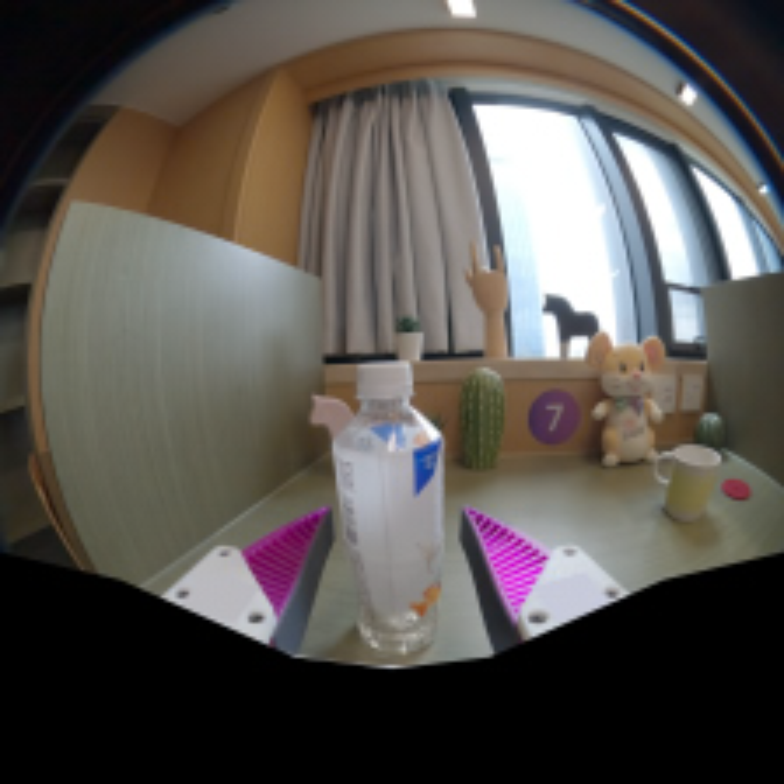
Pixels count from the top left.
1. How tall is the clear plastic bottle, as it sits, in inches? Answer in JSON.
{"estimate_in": 8.3}
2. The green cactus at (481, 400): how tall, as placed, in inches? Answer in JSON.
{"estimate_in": 6.8}
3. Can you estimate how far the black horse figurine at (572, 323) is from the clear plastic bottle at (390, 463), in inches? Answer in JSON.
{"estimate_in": 25.0}
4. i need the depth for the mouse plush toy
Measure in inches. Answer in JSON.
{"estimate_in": 17.5}
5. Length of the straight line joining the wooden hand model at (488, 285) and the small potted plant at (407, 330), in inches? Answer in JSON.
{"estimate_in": 8.7}
